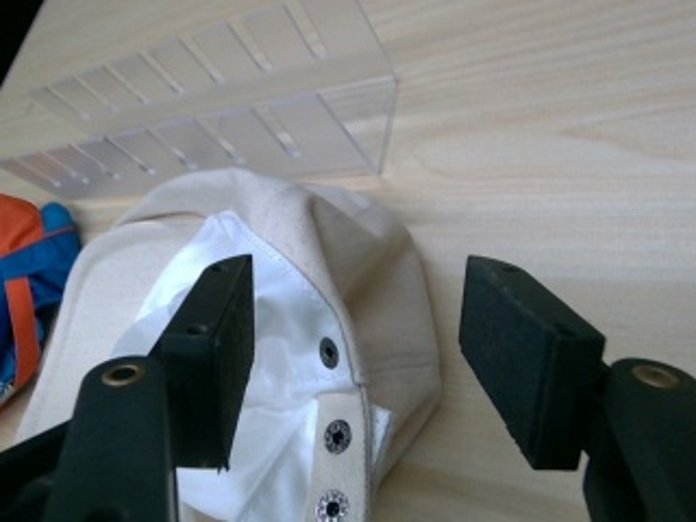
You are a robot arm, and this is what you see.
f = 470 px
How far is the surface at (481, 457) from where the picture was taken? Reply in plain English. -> The surface at (481, 457) is at a depth of 18.6 cm.
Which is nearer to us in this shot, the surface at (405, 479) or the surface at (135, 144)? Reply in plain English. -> The surface at (405, 479) and the surface at (135, 144) differ in depth, and the closer of them is the surface at (405, 479).
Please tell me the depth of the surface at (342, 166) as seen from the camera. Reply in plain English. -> The surface at (342, 166) has a depth from the camera of 25.6 cm.
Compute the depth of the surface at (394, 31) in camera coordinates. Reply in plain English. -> The camera sees the surface at (394, 31) at a depth of 29.1 cm.
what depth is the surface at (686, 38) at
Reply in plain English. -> Relative to the camera, the surface at (686, 38) sits at a depth of 21.2 cm.
